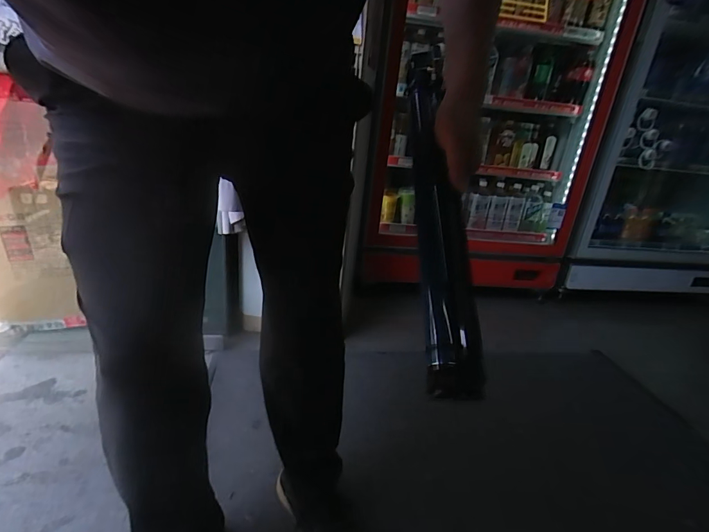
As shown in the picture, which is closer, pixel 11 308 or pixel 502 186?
pixel 11 308

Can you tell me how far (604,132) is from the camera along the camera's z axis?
136.5cm

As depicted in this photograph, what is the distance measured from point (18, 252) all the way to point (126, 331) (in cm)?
100.6

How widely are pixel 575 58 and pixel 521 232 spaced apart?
67.7 cm

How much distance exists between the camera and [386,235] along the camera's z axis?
59.58 inches

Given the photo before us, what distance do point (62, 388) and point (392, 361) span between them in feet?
2.957

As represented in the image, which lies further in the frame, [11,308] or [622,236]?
[622,236]

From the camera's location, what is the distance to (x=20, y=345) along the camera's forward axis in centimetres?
112.7

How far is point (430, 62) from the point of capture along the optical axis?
0.504m

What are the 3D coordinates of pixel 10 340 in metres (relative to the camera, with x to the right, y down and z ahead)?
(-1.064, 0.229, 1.187)

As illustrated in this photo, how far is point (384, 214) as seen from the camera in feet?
5.148

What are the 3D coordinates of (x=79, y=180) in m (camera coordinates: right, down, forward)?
(-0.279, -0.087, 0.389)

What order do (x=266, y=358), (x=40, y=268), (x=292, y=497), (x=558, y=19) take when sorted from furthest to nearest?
(x=558, y=19)
(x=40, y=268)
(x=292, y=497)
(x=266, y=358)

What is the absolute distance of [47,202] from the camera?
1.073 metres

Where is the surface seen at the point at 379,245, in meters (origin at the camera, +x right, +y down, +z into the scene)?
(0.097, -0.080, 1.510)

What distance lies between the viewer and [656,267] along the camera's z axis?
152.3 cm

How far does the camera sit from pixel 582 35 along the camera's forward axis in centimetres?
139.0

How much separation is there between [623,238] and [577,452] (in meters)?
1.011

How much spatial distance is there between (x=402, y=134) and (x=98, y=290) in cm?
135.9

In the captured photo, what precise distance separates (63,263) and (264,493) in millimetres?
902

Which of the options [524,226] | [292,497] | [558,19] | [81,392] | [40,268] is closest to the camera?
[292,497]

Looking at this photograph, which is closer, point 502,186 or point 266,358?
point 266,358

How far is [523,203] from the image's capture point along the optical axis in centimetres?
158.1
